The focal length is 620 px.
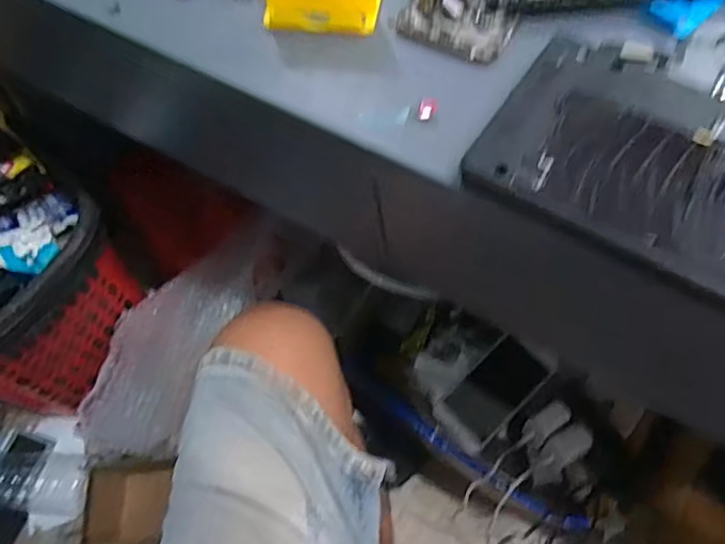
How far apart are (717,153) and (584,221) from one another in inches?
2.92

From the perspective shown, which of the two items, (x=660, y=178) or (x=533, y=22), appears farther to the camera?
(x=533, y=22)

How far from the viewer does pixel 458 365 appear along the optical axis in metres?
0.80

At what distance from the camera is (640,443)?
28.05 inches

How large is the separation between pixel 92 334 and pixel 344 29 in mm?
695

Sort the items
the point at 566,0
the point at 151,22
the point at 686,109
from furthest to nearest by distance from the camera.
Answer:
1. the point at 151,22
2. the point at 566,0
3. the point at 686,109

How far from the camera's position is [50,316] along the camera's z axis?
813 mm

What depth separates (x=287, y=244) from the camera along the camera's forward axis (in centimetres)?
94.5

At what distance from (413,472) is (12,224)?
0.64 meters

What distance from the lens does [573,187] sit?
0.949 ft

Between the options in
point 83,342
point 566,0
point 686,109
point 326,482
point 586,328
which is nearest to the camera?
point 686,109

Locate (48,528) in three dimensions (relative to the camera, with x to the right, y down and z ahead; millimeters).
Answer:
(-469, 384, 983)

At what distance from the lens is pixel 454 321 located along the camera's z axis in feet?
2.69

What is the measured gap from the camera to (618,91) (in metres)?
0.31

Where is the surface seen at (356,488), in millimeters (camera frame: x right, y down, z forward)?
(-4, 172, 507)

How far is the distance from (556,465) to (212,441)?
39.2 centimetres

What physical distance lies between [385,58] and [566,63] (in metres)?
0.11

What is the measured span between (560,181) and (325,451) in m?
0.30

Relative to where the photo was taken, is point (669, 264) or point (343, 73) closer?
point (669, 264)

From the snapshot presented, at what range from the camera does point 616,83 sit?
0.32 meters

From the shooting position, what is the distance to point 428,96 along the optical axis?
0.35 m

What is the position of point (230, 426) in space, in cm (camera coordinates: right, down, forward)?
(-9.9, 11.6, 48.4)

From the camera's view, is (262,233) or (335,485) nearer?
(335,485)
